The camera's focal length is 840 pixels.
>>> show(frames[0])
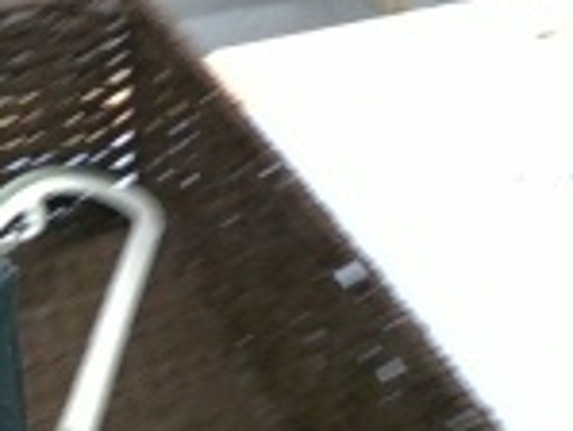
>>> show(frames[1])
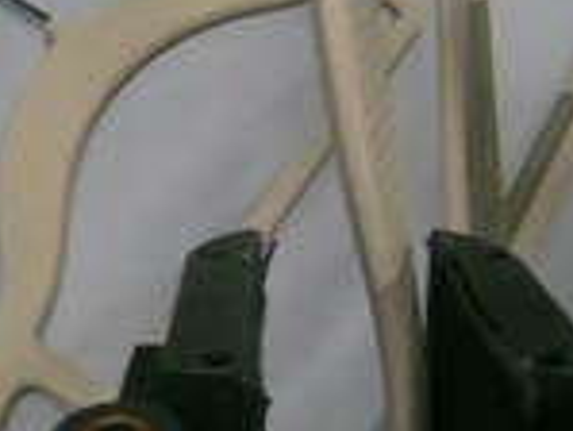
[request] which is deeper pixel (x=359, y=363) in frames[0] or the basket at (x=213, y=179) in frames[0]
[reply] the basket at (x=213, y=179) in frames[0]
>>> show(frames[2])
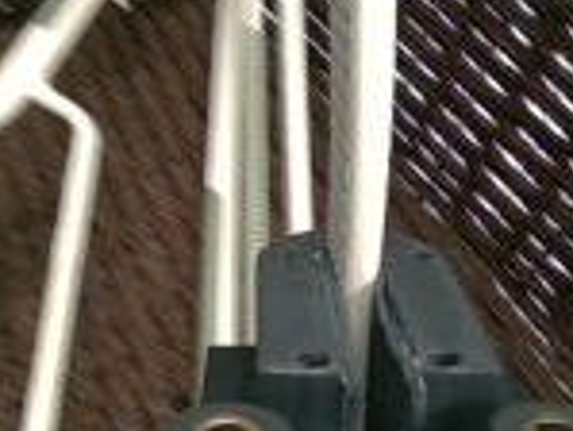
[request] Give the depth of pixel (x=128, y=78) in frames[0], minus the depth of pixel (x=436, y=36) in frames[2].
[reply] 8.2 cm
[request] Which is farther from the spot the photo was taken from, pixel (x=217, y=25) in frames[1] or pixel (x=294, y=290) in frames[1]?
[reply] pixel (x=217, y=25) in frames[1]
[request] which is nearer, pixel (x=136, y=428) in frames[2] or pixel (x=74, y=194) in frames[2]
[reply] pixel (x=136, y=428) in frames[2]
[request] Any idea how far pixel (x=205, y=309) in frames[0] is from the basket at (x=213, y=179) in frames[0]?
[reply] 7.1 cm
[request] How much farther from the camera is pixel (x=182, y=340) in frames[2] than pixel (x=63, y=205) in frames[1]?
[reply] 8.3 cm
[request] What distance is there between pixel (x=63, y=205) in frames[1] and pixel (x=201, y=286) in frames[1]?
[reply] 10.0 cm
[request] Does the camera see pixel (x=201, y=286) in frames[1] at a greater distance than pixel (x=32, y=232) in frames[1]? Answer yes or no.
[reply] no
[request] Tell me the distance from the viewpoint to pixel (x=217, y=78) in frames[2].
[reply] 34.0 cm
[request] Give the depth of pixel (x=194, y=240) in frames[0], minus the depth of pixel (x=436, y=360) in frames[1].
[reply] 25.9 cm
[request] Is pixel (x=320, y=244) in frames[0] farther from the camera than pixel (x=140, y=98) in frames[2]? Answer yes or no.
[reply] no
